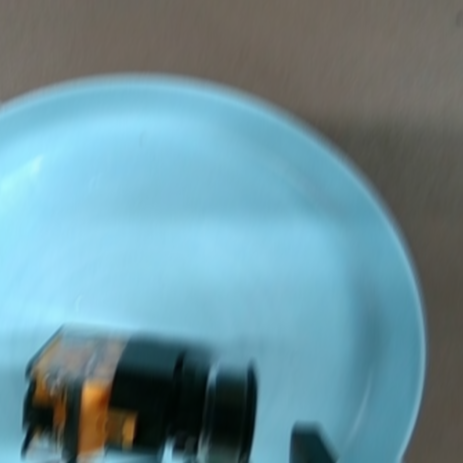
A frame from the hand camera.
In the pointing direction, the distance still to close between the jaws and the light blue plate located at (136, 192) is 0.014 m.
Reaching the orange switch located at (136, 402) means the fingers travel 0.002 m right, 0.020 m up and 0.009 m back.
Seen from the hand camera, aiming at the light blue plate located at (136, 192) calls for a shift up.
